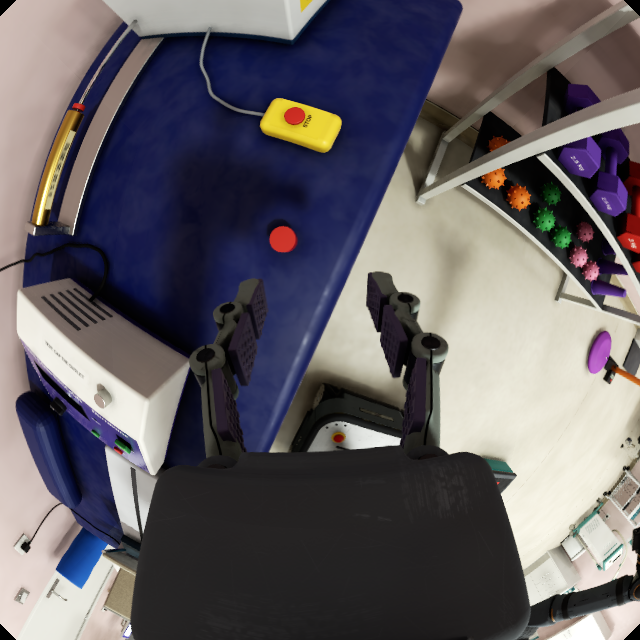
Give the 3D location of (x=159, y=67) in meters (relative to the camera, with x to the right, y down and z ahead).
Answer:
(-0.254, -0.400, 0.226)

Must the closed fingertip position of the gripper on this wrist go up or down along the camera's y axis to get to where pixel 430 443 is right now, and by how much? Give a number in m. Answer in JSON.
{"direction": "down", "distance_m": 0.044}

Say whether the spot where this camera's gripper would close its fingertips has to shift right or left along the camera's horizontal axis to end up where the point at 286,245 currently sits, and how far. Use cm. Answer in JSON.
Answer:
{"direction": "left", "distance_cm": 3.5}

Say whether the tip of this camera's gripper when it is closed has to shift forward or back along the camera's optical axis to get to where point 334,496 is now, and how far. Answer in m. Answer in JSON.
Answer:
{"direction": "back", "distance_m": 0.099}

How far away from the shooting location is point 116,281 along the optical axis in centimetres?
31.5

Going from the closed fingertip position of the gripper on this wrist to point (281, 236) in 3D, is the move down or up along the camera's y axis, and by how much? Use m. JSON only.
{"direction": "up", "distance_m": 0.084}

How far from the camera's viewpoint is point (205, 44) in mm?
206

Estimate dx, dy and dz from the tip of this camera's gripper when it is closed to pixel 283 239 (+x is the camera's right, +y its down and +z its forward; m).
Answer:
(-0.038, -0.081, 0.140)

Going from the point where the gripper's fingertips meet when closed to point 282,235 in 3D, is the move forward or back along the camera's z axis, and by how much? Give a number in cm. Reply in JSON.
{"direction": "forward", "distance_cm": 13.9}

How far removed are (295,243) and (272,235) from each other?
0.027 meters

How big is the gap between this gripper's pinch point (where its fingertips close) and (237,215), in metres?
0.221

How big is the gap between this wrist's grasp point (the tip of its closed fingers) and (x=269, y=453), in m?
0.094

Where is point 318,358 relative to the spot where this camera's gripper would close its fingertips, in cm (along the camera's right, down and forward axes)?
(-0.4, 15.4, 86.8)

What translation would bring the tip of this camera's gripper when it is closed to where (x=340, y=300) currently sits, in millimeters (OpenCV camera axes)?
(75, -63, 811)

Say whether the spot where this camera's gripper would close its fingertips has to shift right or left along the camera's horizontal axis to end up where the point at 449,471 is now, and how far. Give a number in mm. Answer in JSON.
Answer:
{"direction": "right", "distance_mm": 28}

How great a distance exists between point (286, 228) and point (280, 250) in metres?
0.025

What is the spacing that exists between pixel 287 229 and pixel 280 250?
24 mm

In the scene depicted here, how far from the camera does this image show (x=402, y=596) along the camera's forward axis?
0.95 inches

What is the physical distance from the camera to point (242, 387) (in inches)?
13.92

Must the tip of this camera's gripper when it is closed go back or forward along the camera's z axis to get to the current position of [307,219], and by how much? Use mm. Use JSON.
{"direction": "forward", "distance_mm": 159}
